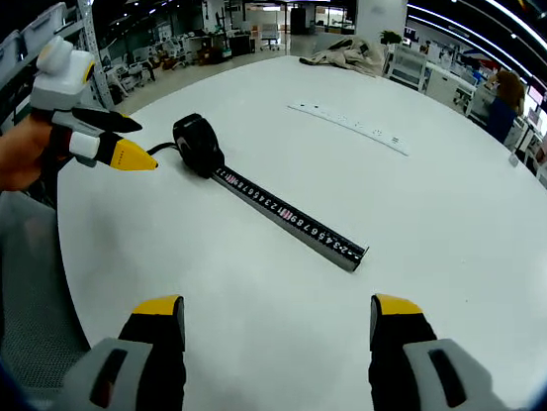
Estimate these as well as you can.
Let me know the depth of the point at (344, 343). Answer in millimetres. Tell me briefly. Somewhere near 164 mm.
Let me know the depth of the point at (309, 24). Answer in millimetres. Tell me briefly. Somewhere near 4374 mm.
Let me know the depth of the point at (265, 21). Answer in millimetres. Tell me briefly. Somewhere near 4005 mm.
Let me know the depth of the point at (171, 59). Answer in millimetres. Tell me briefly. Somewhere near 3718 mm.
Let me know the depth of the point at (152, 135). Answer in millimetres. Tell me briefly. Somewhere near 413 mm.
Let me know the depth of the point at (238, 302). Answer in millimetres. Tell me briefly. Somewhere near 195 mm.
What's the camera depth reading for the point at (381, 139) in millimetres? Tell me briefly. I'd estimate 374 mm.
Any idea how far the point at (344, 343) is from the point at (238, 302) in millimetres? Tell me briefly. I get 114 mm.
